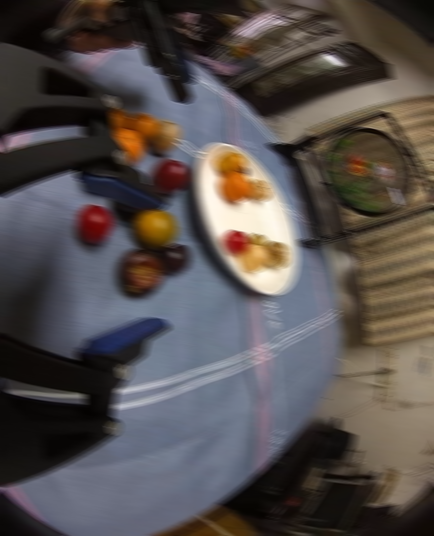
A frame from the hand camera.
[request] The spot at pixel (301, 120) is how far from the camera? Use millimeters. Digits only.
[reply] 1256
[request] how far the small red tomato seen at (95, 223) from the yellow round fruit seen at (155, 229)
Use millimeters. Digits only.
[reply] 53
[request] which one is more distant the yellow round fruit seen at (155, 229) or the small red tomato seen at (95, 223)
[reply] yellow round fruit
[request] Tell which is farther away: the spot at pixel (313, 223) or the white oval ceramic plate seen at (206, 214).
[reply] spot at pixel (313, 223)
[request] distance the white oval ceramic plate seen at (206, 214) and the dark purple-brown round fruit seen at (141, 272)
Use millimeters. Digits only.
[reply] 98
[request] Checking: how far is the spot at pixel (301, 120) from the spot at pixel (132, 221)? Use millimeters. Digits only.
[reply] 1733
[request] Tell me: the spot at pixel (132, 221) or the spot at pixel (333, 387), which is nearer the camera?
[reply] spot at pixel (132, 221)
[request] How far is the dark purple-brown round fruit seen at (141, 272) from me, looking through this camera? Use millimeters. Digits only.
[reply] 163
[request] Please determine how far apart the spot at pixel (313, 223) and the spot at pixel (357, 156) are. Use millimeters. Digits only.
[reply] 270
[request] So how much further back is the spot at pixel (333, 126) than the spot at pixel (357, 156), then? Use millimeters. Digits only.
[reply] 561
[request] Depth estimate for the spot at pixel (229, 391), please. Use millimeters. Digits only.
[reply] 217
